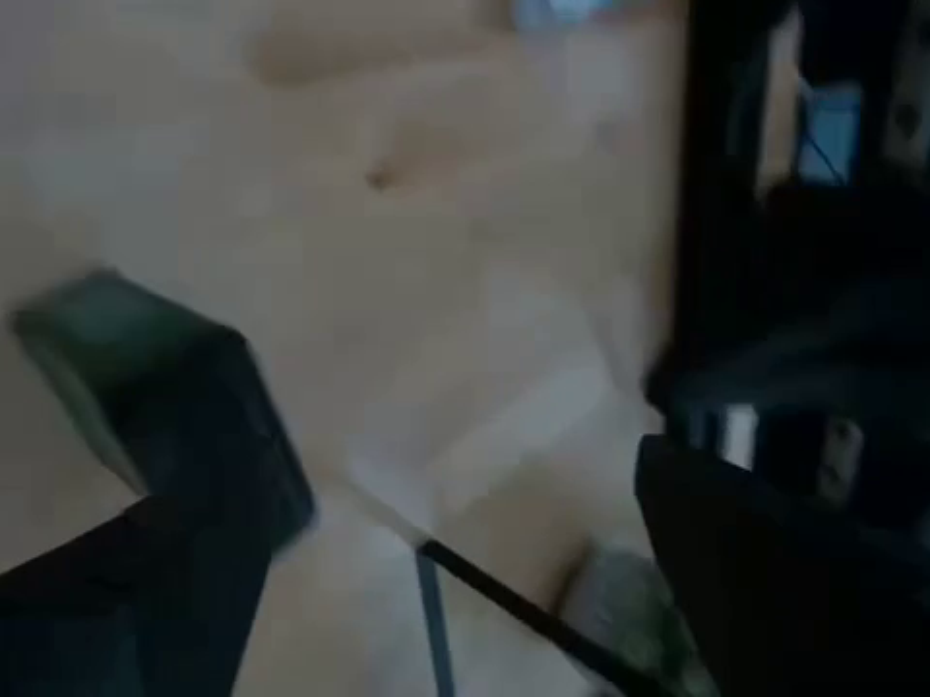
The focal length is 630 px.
- What is the remaining forward travel for the fingers to reach the box at pixel column 146, row 378 in centimetres?
- Around 1.5cm
- need to line up on the box at pixel column 146, row 378, how much each way
(Unit: centimetres)
- Left: 5.9cm, up: 0.8cm
